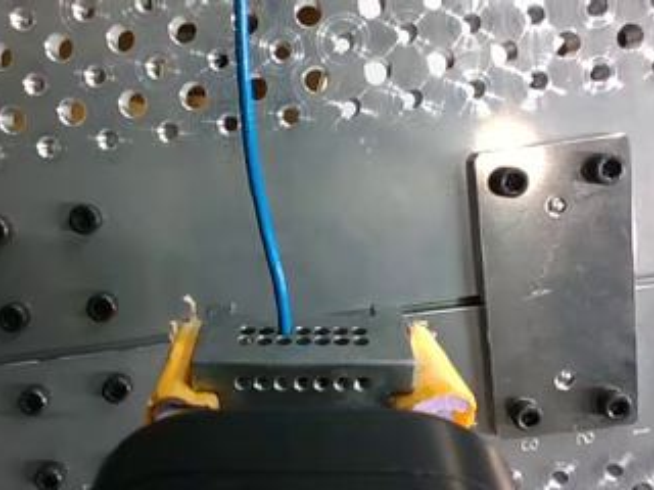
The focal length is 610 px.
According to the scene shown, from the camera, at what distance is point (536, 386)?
8.59 inches

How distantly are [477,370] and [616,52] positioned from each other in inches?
4.49

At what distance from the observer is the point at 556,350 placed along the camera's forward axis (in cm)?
21.6

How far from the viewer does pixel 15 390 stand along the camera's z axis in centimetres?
21.2

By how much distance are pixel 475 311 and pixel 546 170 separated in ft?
0.171

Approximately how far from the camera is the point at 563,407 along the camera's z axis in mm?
220

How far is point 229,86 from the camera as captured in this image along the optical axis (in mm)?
199

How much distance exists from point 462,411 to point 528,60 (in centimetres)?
13.2

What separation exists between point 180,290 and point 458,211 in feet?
0.323

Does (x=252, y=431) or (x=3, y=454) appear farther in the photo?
(x=3, y=454)

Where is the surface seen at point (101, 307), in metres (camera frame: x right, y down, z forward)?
(-0.078, 0.021, 0.207)

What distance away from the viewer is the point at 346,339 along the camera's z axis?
116 mm

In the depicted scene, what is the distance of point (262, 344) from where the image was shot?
11.5cm

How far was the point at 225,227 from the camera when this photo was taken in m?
0.207

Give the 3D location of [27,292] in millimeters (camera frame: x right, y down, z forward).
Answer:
(-103, 16, 207)

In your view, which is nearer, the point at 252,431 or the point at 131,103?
the point at 252,431

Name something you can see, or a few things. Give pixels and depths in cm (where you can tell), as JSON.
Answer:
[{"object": "bolted metal plate", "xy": [550, 284], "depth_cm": 21.2}, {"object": "grey connector", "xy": [303, 356], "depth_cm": 11.1}, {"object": "cable", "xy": [256, 174]}]

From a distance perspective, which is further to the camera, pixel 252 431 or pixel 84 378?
pixel 84 378
